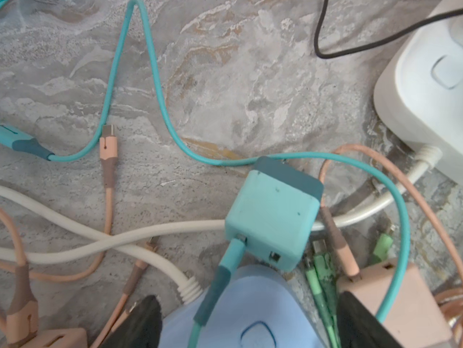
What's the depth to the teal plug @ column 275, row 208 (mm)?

Roughly 123 mm.

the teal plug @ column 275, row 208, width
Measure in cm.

Roughly 4.0 cm.

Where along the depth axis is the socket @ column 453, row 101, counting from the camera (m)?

Roughly 0.131 m.

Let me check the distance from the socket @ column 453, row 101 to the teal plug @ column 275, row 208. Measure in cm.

Roughly 11.1 cm.

